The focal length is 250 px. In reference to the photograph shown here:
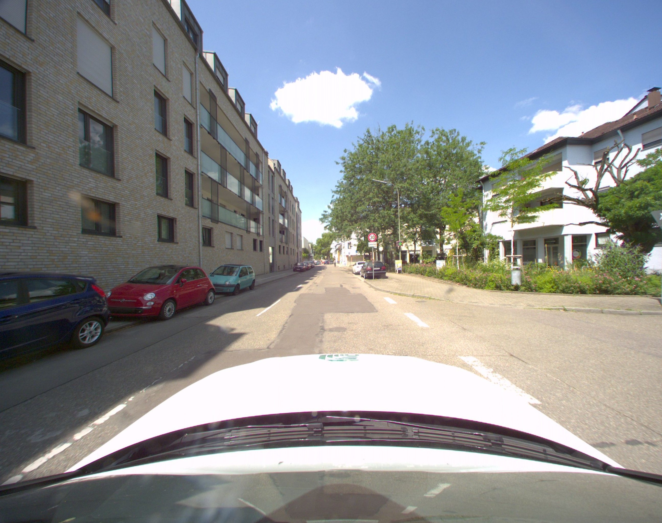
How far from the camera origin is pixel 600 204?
11360 mm

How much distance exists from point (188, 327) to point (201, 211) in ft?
36.0

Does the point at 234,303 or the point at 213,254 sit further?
the point at 213,254

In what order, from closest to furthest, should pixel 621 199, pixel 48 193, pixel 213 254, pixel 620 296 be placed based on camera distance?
pixel 48 193 < pixel 620 296 < pixel 621 199 < pixel 213 254

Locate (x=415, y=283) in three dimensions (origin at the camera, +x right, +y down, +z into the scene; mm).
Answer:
(4650, 1332, 14395)

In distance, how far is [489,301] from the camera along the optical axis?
8695 millimetres

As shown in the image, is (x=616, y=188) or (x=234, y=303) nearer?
(x=234, y=303)

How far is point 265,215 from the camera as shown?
28.6m

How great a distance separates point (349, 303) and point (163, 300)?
218 inches

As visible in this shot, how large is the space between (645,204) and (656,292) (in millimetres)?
3007

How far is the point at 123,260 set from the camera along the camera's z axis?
9.42 meters

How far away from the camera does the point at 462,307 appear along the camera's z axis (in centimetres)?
773

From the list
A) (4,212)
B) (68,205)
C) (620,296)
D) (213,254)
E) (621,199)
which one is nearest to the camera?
(4,212)

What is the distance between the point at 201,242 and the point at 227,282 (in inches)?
186

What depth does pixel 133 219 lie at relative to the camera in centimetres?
997

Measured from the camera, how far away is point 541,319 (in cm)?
613

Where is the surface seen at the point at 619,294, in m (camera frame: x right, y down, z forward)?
(9.92, 1.17, 8.64)

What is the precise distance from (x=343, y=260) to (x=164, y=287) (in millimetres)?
63793

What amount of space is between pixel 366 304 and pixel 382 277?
9.97 meters

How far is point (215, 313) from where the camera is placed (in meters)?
7.81

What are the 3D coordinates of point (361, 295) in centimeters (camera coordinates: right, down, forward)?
(111, 151, 1082)

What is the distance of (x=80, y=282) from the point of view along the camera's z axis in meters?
4.82

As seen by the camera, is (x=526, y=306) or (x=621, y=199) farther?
(x=621, y=199)
